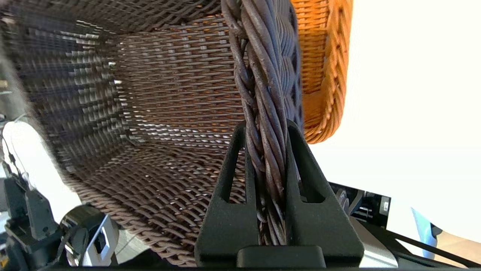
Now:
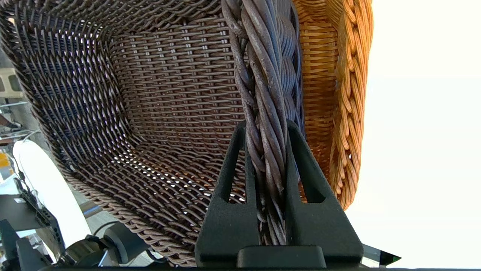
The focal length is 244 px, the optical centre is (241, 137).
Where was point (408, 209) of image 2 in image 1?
[386, 152]
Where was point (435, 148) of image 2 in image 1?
[408, 96]
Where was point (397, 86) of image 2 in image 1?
[378, 43]
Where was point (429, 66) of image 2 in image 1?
[405, 23]
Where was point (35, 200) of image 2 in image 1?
[25, 182]
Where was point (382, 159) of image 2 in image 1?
[365, 108]
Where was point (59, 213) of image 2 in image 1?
[51, 194]
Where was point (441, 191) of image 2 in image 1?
[412, 133]
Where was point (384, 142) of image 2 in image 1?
[367, 94]
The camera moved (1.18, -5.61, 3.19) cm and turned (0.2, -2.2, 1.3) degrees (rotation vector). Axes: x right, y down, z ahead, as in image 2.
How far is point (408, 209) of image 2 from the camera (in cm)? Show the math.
Match in image 1: (386, 152)
Lens distortion: small
With the camera's turn undone = (386, 152) rotated by (-0.2, 2.2, -1.3) degrees = (399, 150)
Shift in y = 150 - 209 = -59 px
Pixels from centre = 150 - 137 = 13 px
Depth = (focal length × move down - pixels from centre × move ahead) / shift = (244 × (-5.61) - 13 × 3.19) / (-59) = (-1368.84 - 41.47) / (-59) = -1410.31 / (-59) = 23.9 cm
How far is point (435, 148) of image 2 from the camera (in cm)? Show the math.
Match in image 1: (408, 96)
Lens distortion: small
With the camera's turn undone = (408, 96) rotated by (-0.2, 2.2, -1.3) degrees = (421, 92)
Shift in y = 92 - 148 = -56 px
Pixels from centre = 92 - 137 = -45 px
Depth = (focal length × move down - pixels from centre × move ahead) / shift = (244 × (-5.61) - (-45) × 3.19) / (-56) = (-1368.84 - (-143.55)) / (-56) = -1225.29 / (-56) = 21.9 cm
